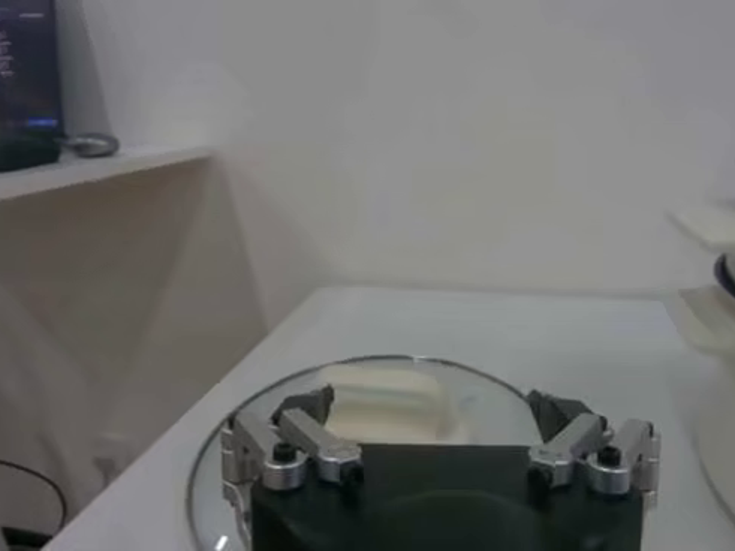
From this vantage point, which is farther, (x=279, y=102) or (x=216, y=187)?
(x=216, y=187)

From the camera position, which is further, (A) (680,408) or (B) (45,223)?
(B) (45,223)

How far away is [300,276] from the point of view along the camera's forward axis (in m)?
0.749

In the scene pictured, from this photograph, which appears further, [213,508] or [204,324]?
[204,324]

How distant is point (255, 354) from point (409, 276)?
249mm

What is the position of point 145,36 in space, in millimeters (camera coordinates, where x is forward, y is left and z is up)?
(702, 299, 324)

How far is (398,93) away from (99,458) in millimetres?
901

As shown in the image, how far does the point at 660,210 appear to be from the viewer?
1.895 feet

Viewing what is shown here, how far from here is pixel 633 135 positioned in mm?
563

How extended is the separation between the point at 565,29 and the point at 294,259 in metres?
0.465

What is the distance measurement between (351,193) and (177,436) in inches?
15.21

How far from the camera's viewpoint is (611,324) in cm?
55.1

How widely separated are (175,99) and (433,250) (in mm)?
418

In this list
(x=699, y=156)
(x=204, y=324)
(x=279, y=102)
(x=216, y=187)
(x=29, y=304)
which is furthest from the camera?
(x=29, y=304)

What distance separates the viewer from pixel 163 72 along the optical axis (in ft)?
2.332

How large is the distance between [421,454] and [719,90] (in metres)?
0.590

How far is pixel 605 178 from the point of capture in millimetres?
586

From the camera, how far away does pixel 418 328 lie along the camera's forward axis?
574 millimetres

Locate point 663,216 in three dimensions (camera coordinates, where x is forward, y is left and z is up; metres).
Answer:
(0.578, -0.366, 0.073)

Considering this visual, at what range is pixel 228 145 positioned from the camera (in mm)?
717

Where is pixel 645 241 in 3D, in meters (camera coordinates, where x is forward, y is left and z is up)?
(0.593, -0.351, 0.043)

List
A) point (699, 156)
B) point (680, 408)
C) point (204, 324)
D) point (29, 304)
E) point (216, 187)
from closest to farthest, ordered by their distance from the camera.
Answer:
point (680, 408) < point (699, 156) < point (216, 187) < point (204, 324) < point (29, 304)

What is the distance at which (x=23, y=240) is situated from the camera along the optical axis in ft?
2.891
